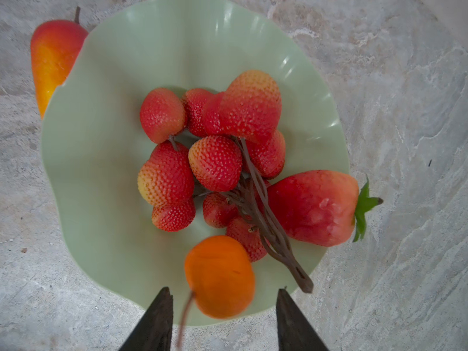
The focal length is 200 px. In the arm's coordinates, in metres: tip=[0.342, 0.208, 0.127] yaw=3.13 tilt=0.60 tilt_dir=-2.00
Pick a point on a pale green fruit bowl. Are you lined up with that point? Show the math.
Pale green fruit bowl: pixel (103, 158)
Spot straight below the gripper: (204, 242)
Offset right in the image ~ -0.081 m
Offset up in the image ~ 0.069 m
Image right, in the arm's axes = (cos(yaw), sin(yaw)) = (cos(3.13), sin(3.13)) = (-1.000, 0.012)
Image up, in the arm's axes = (-sin(yaw), cos(yaw)) = (-0.012, -1.000)
Move = offset right * image right + offset up * image up = -0.081 * (-1.000, 0.012) + 0.069 * (-0.012, -1.000) = (0.080, -0.070) m
Goal = tip + move = (0.342, 0.208) + (0.080, -0.070) = (0.422, 0.138) m
Distance to move = sqrt(0.080**2 + (-0.070)**2) = 0.106 m
Lined up (within 0.02 m)? 0.106 >= 0.02, so no
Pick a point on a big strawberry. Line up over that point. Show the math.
Big strawberry: pixel (313, 206)
Spot straight below the gripper: (204, 242)
Offset right in the image ~ 0.078 m
Offset up in the image ~ 0.037 m
Image right, in the arm's axes = (cos(yaw), sin(yaw)) = (cos(3.13), sin(3.13)) = (-1.000, 0.012)
Image up, in the arm's axes = (-sin(yaw), cos(yaw)) = (-0.012, -1.000)
Move = offset right * image right + offset up * image up = 0.078 * (-1.000, 0.012) + 0.037 * (-0.012, -1.000) = (-0.078, -0.036) m
Goal = tip + move = (0.342, 0.208) + (-0.078, -0.036) = (0.264, 0.172) m
Distance to move = sqrt((-0.078)**2 + (-0.036)**2) = 0.086 m
Lined up before the move (within 0.02 m)? 0.086 >= 0.02, so no
